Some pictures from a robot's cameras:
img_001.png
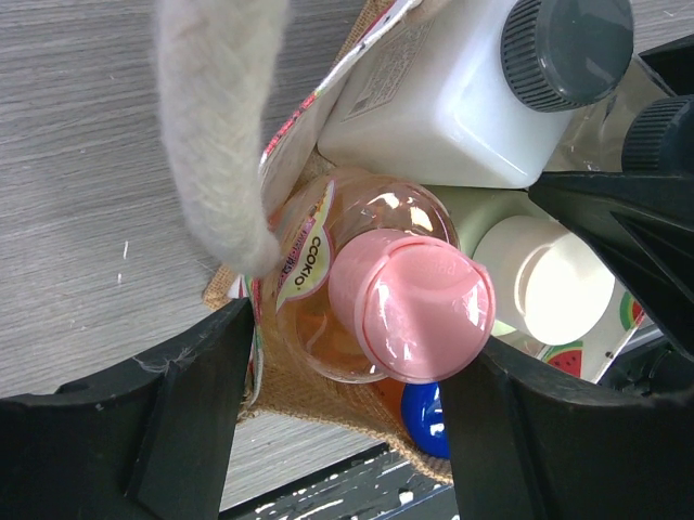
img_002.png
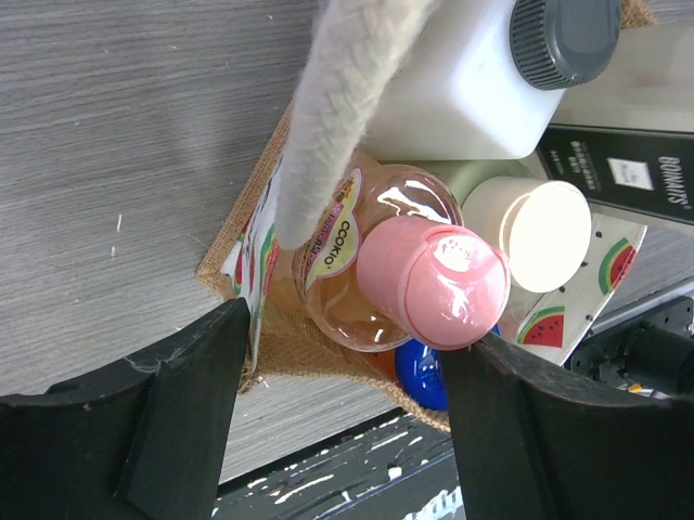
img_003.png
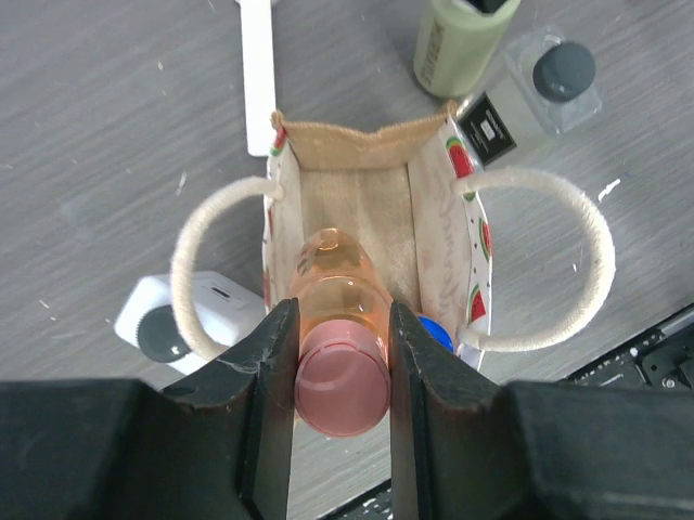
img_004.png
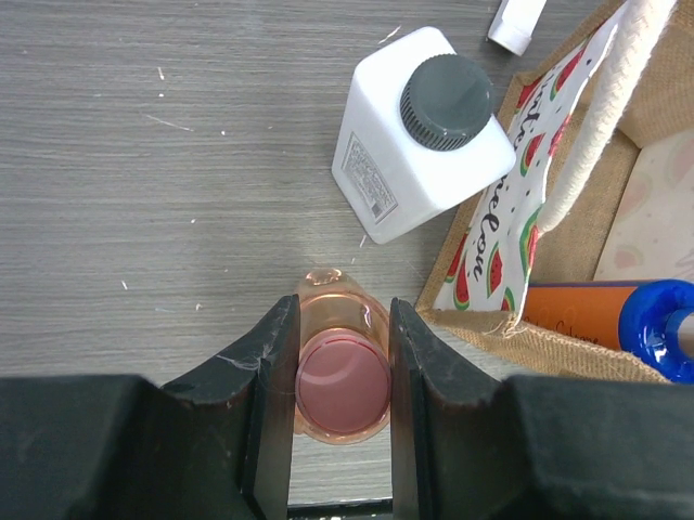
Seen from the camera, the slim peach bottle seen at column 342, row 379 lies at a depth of 0.125 meters.
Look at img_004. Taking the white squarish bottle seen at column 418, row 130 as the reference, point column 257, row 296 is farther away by 0.158 meters.
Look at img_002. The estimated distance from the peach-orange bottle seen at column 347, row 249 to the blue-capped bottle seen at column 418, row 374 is 0.084 meters.
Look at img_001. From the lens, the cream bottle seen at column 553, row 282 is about 0.159 meters away.
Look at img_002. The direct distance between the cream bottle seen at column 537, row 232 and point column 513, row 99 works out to 0.055 meters.
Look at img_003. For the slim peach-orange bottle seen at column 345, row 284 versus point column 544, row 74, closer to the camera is the slim peach-orange bottle seen at column 345, row 284.
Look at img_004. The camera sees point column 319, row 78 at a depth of 0.341 meters.
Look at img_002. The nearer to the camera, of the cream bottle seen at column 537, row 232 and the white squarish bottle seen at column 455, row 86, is the white squarish bottle.
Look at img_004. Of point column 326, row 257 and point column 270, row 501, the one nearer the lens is point column 270, row 501.
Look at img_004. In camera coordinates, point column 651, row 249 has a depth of 0.310 meters.
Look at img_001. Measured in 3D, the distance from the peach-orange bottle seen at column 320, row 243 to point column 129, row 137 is 0.176 meters.
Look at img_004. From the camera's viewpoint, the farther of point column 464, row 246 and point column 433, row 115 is point column 464, row 246.
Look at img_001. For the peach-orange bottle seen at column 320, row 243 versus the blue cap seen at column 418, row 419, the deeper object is the blue cap.
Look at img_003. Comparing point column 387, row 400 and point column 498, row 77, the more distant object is point column 498, row 77.
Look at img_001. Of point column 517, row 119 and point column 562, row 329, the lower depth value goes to point column 517, row 119.
